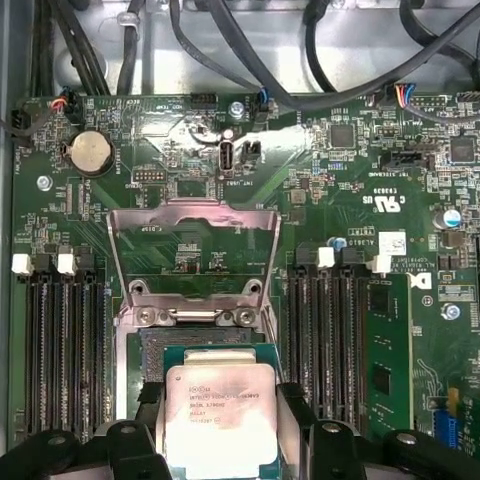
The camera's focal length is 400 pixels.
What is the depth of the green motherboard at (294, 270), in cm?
18.6
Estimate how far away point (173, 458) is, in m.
0.150
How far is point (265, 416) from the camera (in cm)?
15.2
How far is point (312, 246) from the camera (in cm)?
19.0
